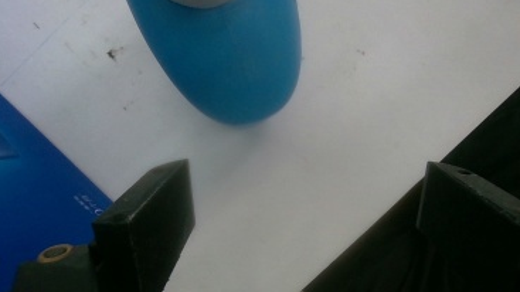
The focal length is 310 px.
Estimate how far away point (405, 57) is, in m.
0.264
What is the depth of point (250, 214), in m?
0.271
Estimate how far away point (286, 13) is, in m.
0.095
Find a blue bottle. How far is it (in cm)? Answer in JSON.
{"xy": [227, 46], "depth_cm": 8.8}
